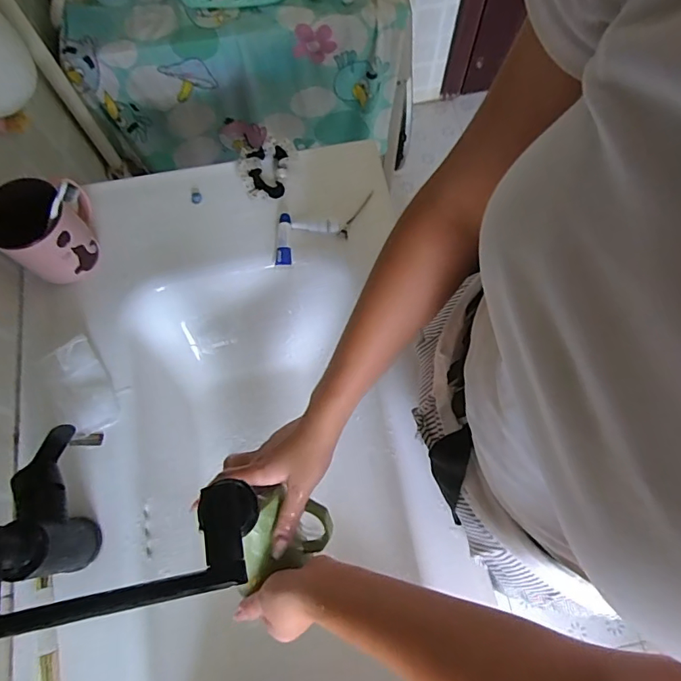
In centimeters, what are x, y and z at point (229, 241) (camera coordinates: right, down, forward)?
(-14.5, -12.9, 62.3)

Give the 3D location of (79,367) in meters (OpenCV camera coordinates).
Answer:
(-0.303, 0.032, 0.552)

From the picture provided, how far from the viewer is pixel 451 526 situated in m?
0.500

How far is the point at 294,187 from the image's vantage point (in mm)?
631

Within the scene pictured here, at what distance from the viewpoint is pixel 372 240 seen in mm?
612

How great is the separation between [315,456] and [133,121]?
732 mm

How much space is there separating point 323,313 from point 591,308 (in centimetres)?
49.1

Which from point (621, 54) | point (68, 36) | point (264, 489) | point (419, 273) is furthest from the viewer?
point (68, 36)

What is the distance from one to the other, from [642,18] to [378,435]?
45.7 centimetres

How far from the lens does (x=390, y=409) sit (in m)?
0.544

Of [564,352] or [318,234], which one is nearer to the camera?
[564,352]

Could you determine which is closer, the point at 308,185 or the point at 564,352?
the point at 564,352

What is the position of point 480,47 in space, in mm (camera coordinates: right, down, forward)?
(474, -994, 1616)

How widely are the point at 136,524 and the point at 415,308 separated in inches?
15.14

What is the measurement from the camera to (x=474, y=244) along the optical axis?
1.249 ft

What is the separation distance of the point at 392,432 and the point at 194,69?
67.8 cm

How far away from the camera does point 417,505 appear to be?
0.530 m

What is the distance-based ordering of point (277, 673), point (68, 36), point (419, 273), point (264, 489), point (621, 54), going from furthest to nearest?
1. point (68, 36)
2. point (277, 673)
3. point (264, 489)
4. point (419, 273)
5. point (621, 54)

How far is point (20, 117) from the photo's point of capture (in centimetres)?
61.7

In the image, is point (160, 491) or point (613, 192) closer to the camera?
point (613, 192)

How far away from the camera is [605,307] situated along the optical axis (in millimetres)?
172

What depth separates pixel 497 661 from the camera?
0.955 feet

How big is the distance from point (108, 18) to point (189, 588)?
0.873 m
